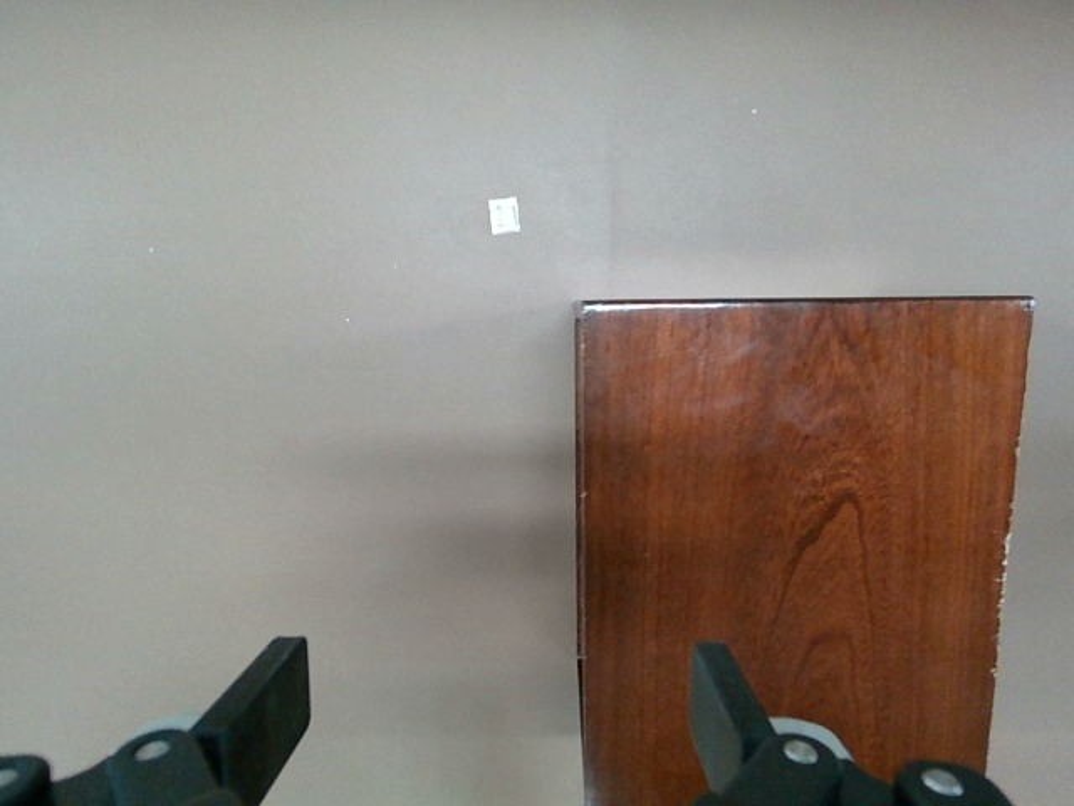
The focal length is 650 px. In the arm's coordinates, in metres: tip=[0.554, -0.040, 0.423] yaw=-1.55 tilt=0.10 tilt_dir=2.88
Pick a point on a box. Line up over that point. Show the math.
Box: at (797, 538)
Going straight down, the gripper lands at: (543, 393)
Error right in the image ≈ 0.156 m
Error up in the image ≈ -0.058 m
Image right, in the arm's axes = (cos(yaw), sin(yaw)) = (cos(-1.55), sin(-1.55)) = (0.021, -1.000)
Image up, in the arm's axes = (-sin(yaw), cos(yaw)) = (1.000, 0.021)
Move = error right * image right + error up * image up = 0.156 * (0.021, -1.000) + (-0.058) * (1.000, 0.021) = (-0.055, -0.157) m
New position = tip + move = (0.554, -0.040) + (-0.055, -0.157) = (0.499, -0.197) m
Length of the move = sqrt((-0.055)^2 + (-0.157)^2) = 0.166 m
Already lined up (within 0.02 m)? 0.166 >= 0.02, so no
